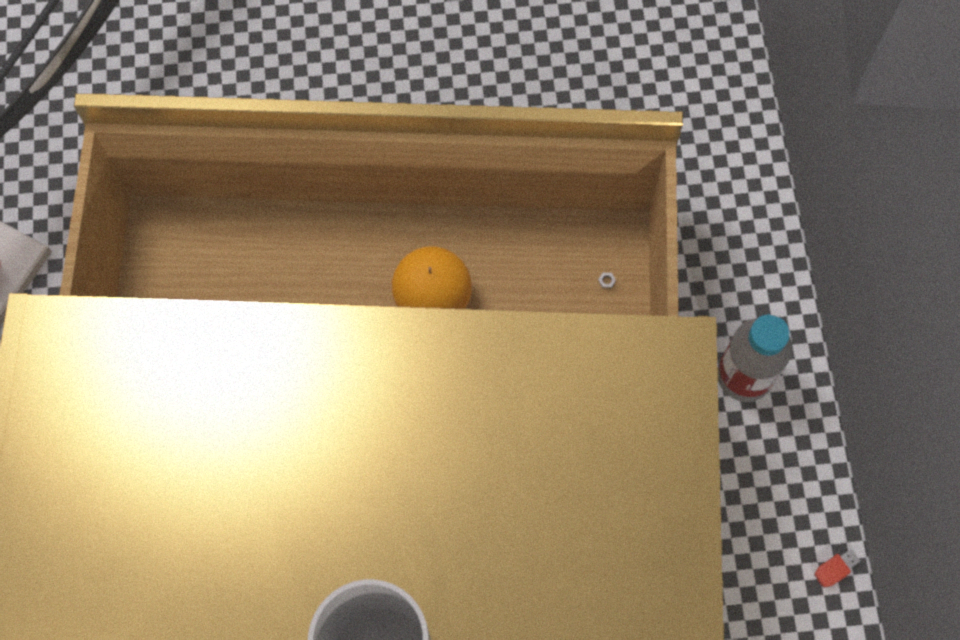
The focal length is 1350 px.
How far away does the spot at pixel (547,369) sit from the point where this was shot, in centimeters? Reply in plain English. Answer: 98.0 cm.
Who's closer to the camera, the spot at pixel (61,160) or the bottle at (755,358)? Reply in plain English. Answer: Closer: the bottle at (755,358)
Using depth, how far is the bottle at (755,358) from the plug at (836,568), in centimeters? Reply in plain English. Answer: Straight line: 18.7 cm.
